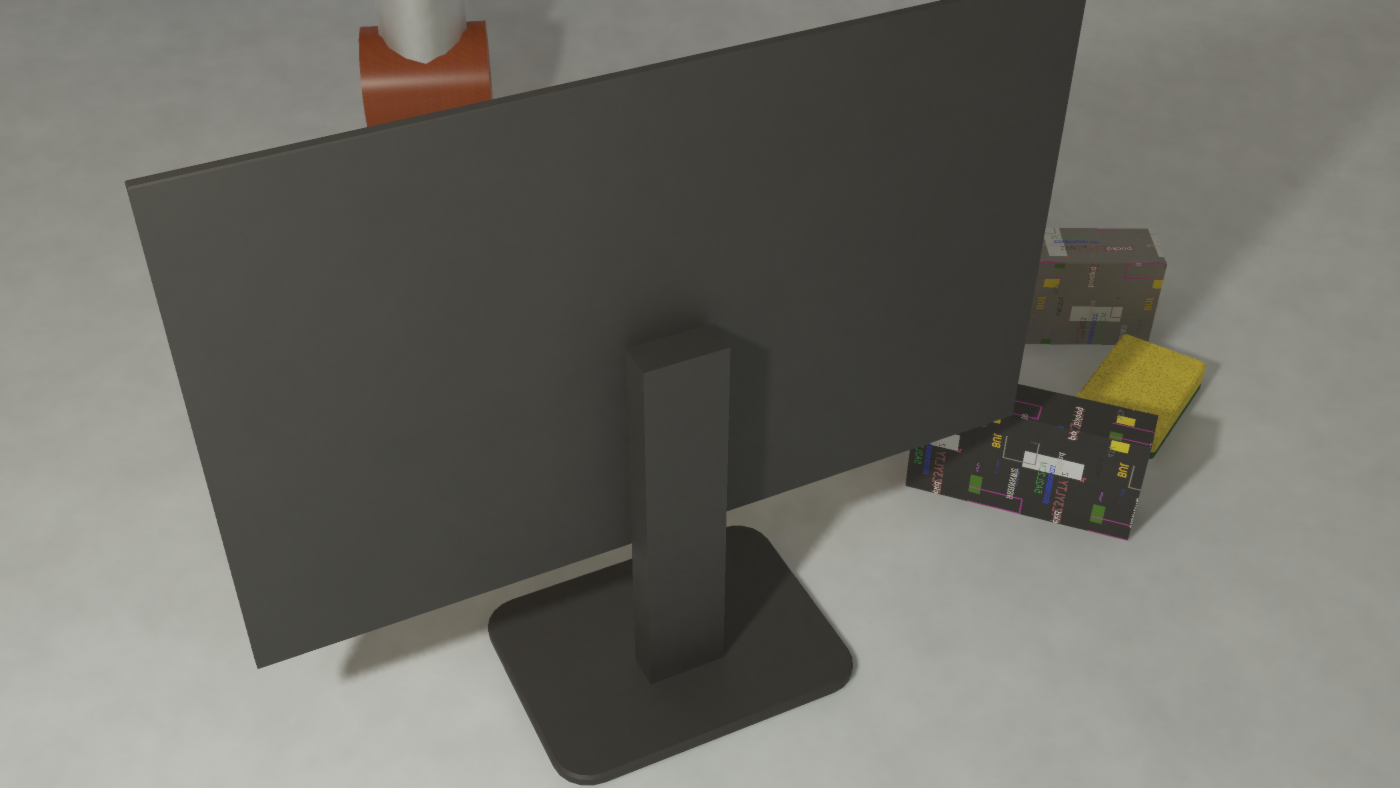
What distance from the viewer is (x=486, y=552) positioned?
36.64 inches

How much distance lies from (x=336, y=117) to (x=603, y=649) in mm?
820

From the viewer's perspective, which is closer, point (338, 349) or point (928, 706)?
point (338, 349)

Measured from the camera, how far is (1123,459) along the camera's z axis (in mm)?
1113

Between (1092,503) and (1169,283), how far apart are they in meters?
0.356

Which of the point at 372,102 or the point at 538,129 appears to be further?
the point at 372,102

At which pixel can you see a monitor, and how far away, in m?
(611, 349), 0.879 m

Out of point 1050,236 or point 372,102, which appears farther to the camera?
point 372,102

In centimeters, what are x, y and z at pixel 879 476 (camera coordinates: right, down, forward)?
(14.2, 6.5, 121.2)

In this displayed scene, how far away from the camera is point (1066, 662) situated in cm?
106.6

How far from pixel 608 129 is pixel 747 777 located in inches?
17.34

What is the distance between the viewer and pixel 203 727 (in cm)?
101.9

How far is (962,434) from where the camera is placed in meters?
1.151

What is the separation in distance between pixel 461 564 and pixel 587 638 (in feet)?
0.555

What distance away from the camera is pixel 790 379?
3.153ft

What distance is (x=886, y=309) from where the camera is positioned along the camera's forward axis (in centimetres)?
96.3

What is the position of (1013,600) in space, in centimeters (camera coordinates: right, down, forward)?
(22.7, 15.0, 111.1)

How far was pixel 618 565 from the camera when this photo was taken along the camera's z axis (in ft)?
3.681
